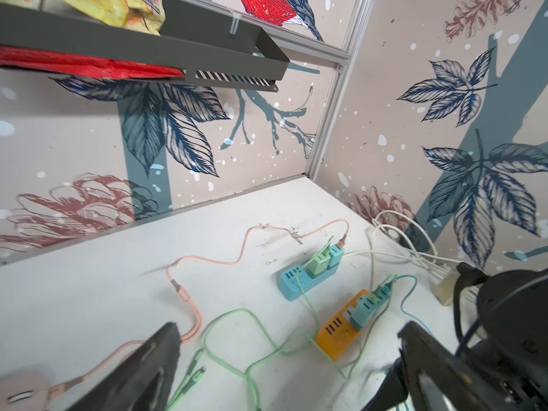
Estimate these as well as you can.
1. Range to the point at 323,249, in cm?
49.1 cm
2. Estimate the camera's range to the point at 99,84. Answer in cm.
41.9 cm
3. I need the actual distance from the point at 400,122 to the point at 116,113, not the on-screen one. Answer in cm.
73.0 cm
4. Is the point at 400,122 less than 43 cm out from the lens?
no
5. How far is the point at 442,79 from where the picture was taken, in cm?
57.9 cm
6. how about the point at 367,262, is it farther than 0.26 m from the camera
yes
